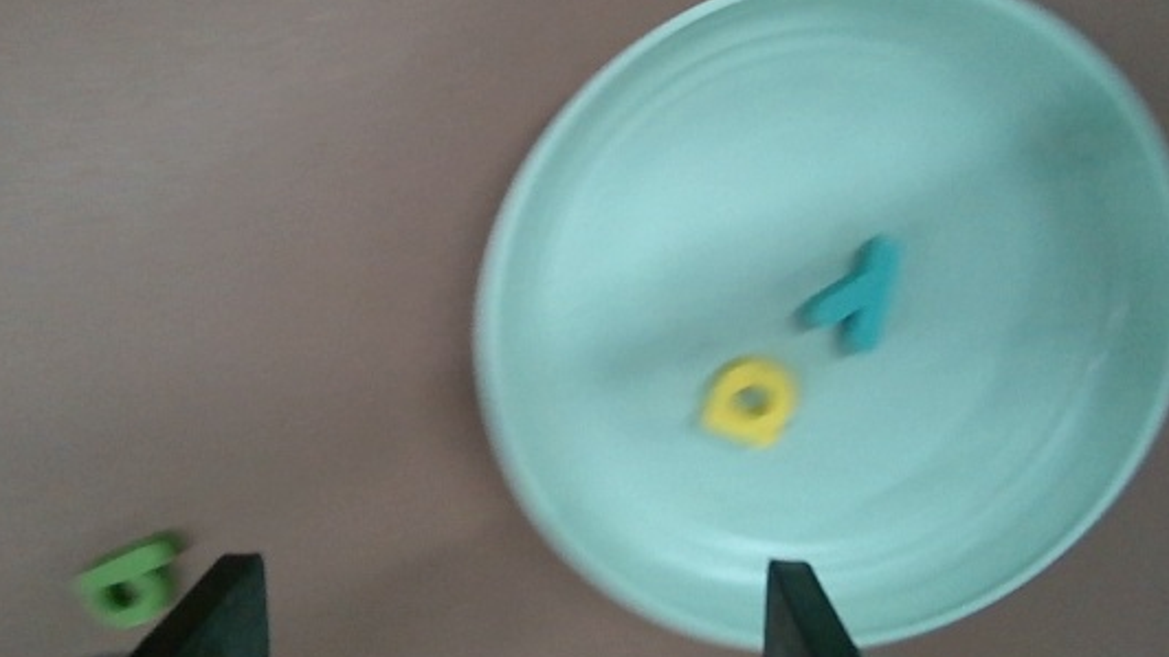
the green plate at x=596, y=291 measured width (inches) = 7.9
